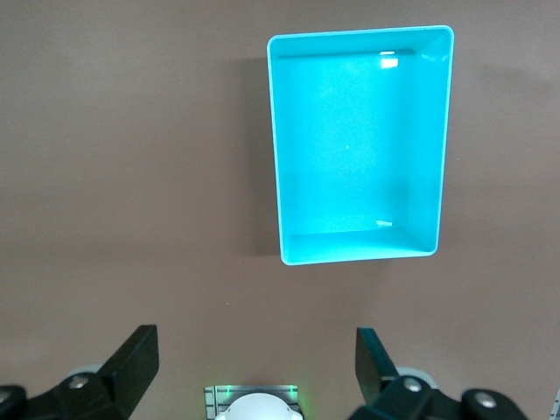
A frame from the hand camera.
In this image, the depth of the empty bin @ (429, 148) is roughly 0.51m.
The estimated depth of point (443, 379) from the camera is 0.72m.
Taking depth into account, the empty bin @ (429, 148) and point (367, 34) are 0.19m apart.
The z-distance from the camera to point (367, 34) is 0.44m.
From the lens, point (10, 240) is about 0.60m away.
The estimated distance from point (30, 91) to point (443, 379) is 0.94m.
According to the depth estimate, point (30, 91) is 0.53m from the camera.
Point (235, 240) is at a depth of 0.62m.
